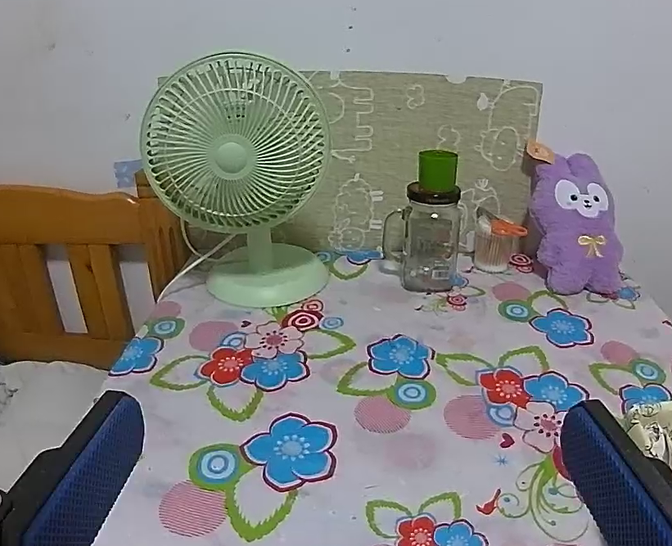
Operator: What distance separates pixel (122, 43) from the camera (centimetres)? Answer in a sentence.
Robot: That's 68.4 centimeters.
Operator: Give me the range from the camera to pixel (340, 509). I need it in centimetres. Answer in a sentence.
Robot: It's about 36.9 centimeters away.
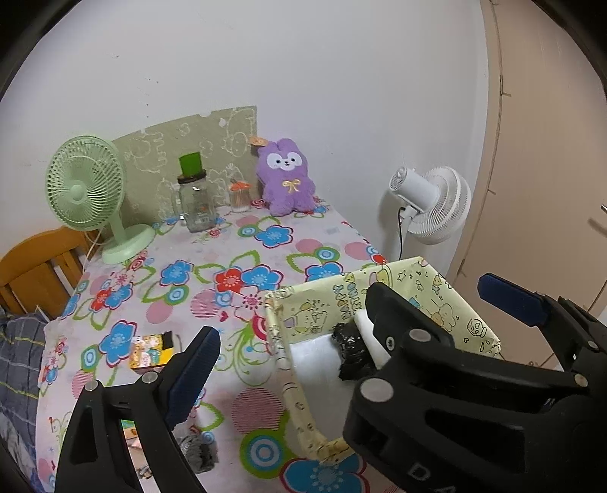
Operator: What distance separates pixel (389, 282) from the camera (centimetres)? Answer in a sentence.
Robot: That's 26.3 centimeters.
Operator: Give me the range from the camera to pixel (462, 330). I need it in centimetres. Answer in a sentence.
Robot: It's about 20.2 centimeters away.
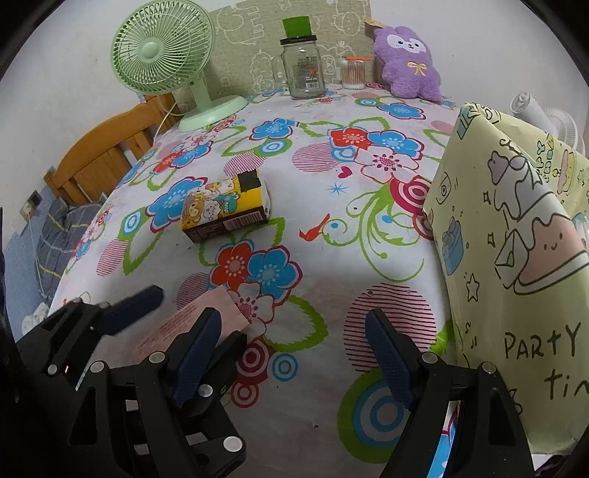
Operator: What distance separates pixel (378, 267) from the camera (centimetres)? Answer in a sentence.
Robot: That's 14.3 centimeters.
Operator: Give me the range from the camera to pixel (338, 299). I need it in centimetres. Answer in a sentence.
Robot: It's about 13.6 centimeters away.
